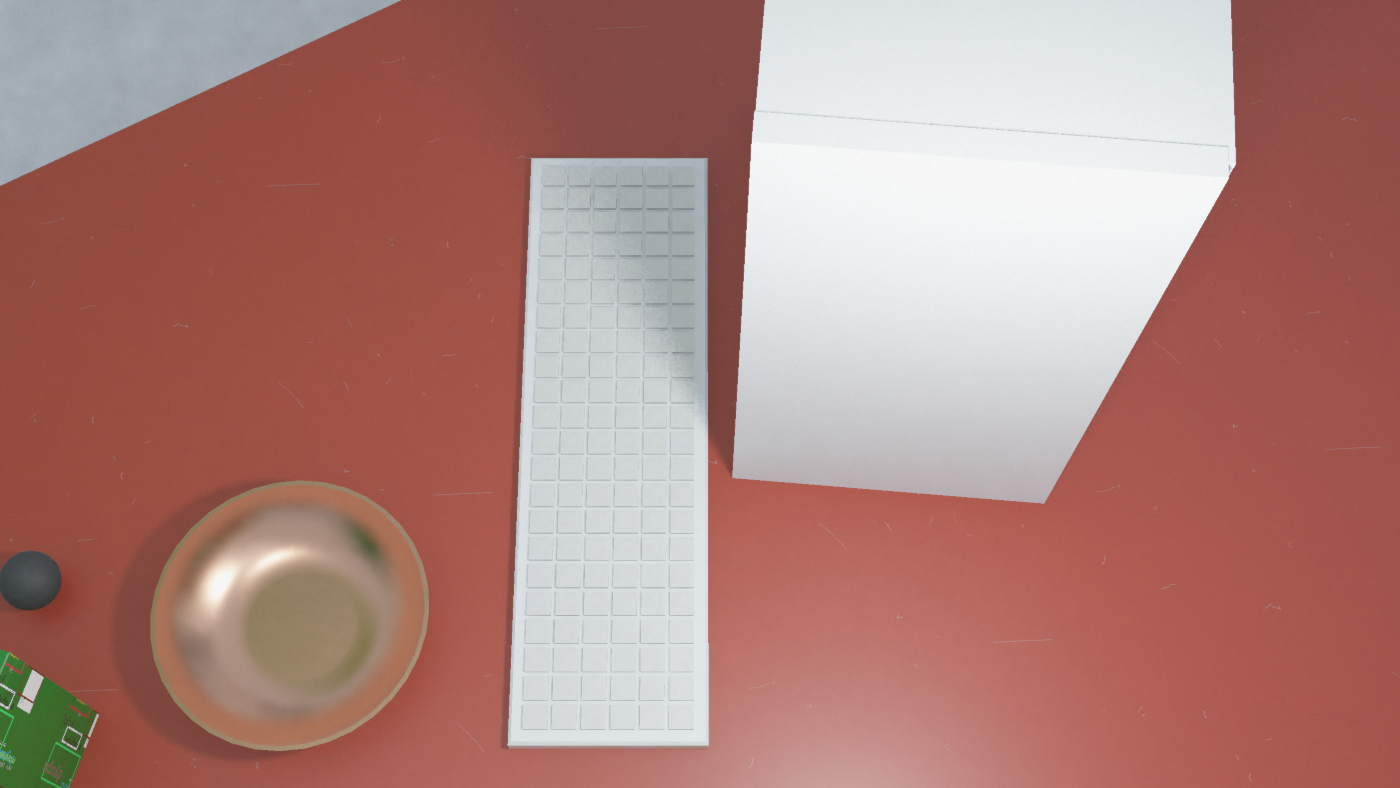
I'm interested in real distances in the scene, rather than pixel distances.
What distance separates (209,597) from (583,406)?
282 mm

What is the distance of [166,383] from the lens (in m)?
1.26

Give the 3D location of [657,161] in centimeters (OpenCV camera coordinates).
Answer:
(-3.1, -17.1, 131.6)

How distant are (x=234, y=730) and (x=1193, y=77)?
0.71 metres

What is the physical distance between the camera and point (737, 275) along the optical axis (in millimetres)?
1296

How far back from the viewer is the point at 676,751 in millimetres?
1166

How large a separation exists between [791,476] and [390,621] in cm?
28.7

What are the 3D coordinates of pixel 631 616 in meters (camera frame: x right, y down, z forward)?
(-0.046, 0.148, 1.186)

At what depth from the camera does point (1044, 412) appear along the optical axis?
42.50 inches

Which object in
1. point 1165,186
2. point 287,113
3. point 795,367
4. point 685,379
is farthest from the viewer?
point 287,113

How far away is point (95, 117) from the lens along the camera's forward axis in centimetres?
204.4

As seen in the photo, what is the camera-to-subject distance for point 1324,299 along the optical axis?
1290mm

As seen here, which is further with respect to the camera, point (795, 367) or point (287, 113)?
point (287, 113)

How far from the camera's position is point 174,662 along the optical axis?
3.803 feet

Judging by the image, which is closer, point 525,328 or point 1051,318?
point 1051,318

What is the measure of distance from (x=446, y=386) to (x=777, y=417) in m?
0.27

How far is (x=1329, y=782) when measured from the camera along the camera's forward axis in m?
1.16
